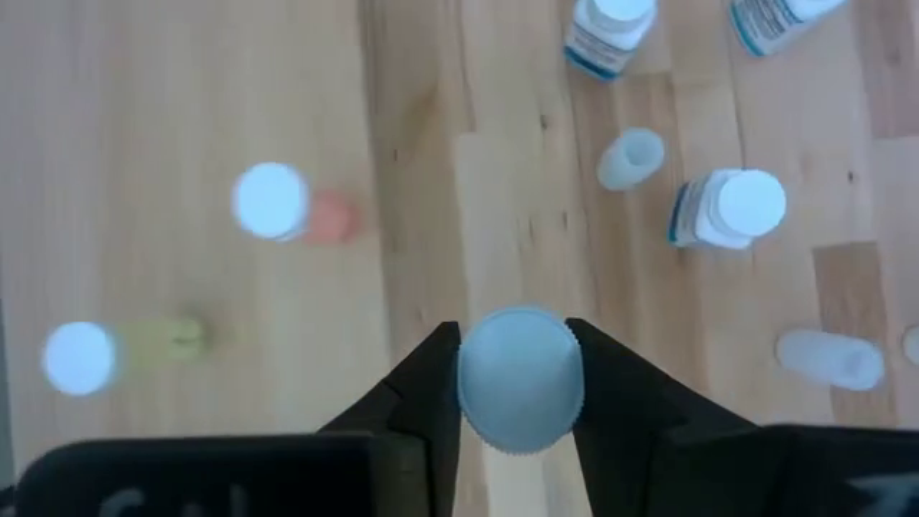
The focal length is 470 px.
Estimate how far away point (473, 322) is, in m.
0.365
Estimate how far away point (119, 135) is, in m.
0.229
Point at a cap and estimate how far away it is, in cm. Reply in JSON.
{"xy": [520, 345], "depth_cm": 8.7}
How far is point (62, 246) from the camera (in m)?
0.229
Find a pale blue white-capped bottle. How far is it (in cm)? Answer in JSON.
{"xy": [520, 376], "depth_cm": 8.6}
